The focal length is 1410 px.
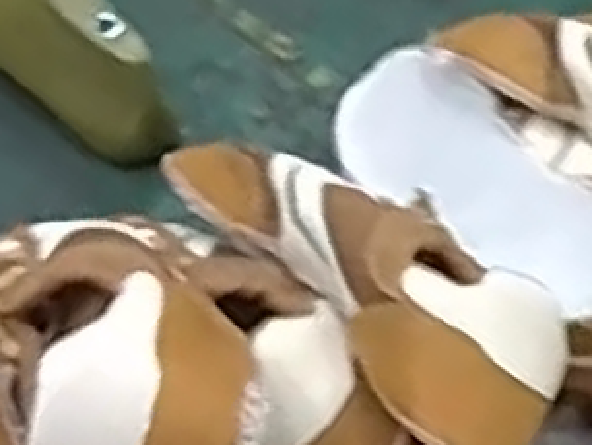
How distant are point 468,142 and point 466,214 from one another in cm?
5.3

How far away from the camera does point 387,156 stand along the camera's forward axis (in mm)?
689

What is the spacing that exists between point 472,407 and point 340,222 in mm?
89

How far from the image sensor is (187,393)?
479mm

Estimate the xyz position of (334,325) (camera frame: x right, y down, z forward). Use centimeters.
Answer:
(1.5, 4.0, 54.7)

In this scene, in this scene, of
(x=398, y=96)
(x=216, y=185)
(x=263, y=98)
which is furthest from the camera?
(x=263, y=98)

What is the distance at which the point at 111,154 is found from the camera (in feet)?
2.626

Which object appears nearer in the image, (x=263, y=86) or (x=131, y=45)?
(x=131, y=45)

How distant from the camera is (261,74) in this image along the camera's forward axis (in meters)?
0.855

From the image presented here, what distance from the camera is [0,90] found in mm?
836

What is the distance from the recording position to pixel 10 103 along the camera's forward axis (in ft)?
2.728

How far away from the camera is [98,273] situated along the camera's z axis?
1.735ft

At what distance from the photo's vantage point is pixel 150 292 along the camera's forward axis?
49.8cm

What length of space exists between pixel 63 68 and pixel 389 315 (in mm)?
315

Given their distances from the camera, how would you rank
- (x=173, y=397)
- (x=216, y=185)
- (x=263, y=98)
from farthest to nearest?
(x=263, y=98) → (x=216, y=185) → (x=173, y=397)

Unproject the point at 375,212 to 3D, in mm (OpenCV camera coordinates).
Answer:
(30, -4, 539)

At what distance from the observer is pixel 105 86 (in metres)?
0.758

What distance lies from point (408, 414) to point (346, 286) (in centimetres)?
5.4

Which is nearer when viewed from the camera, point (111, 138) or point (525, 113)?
point (525, 113)

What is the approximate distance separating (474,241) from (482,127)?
0.255 feet

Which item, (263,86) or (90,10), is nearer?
(90,10)

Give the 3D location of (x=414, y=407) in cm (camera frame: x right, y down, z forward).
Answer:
(4.3, 6.7, 51.5)

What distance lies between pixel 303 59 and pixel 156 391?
0.419m
